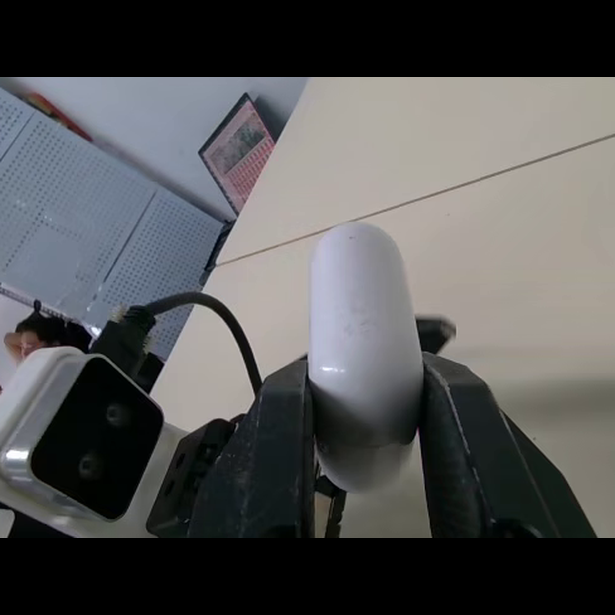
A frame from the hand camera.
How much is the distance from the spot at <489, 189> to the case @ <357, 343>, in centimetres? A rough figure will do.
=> about 26 centimetres
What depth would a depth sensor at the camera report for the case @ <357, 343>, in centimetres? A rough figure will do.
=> about 8 centimetres
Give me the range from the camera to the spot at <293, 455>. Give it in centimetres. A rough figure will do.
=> about 7 centimetres
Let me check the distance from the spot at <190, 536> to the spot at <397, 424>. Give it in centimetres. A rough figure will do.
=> about 4 centimetres
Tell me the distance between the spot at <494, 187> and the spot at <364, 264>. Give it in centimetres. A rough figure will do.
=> about 24 centimetres
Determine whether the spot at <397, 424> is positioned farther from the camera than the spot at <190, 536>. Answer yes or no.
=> yes
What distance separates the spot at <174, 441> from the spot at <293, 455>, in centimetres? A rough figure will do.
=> about 13 centimetres
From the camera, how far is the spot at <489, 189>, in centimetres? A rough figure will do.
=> about 31 centimetres
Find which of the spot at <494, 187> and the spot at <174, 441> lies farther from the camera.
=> the spot at <494, 187>
